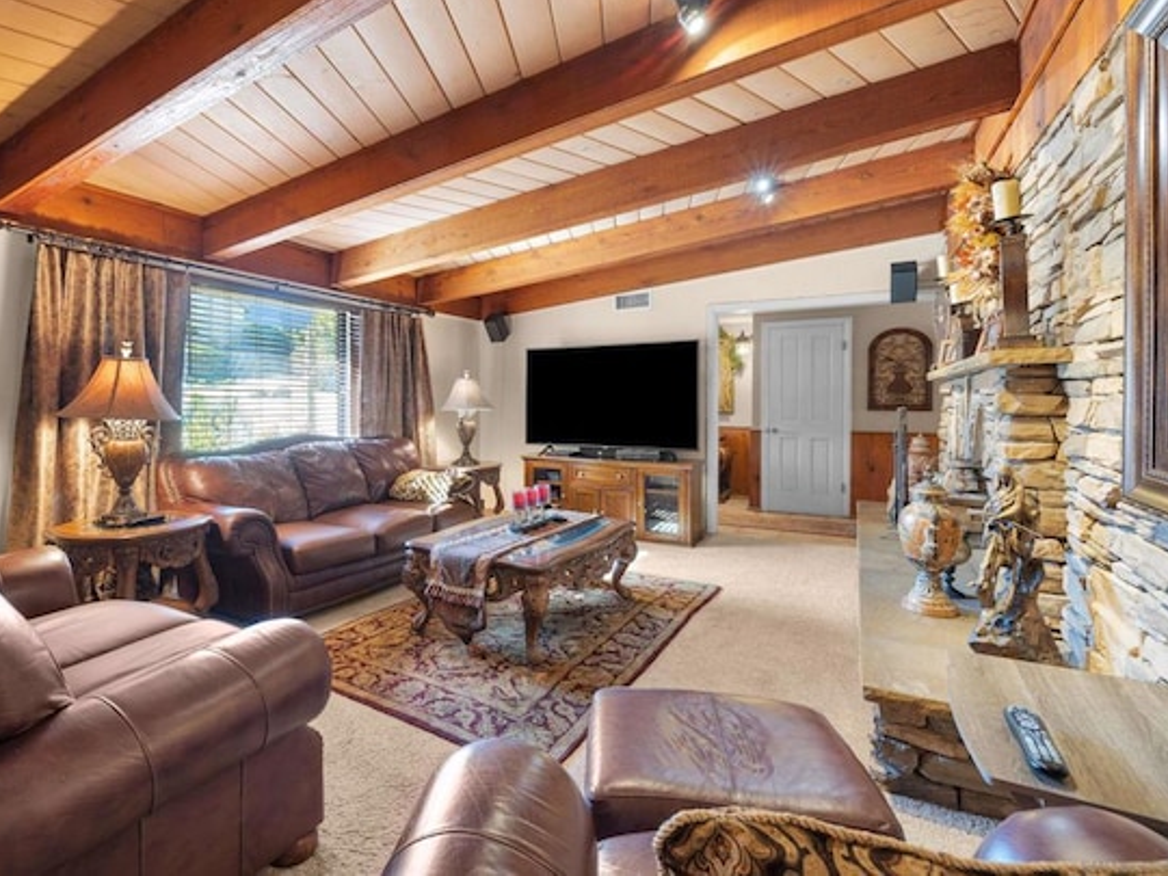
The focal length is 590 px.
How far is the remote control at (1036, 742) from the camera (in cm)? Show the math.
Edges: (1015, 704), (1056, 781)
Real size across the view ~ 13.8 cm
Size in pixels = sqrt((1056 - 1015)**2 + (781 - 704)**2) = 87 px
Depth = focal length * real size / size in pixels = 590 * 13.8 / 87 = 93.6 cm
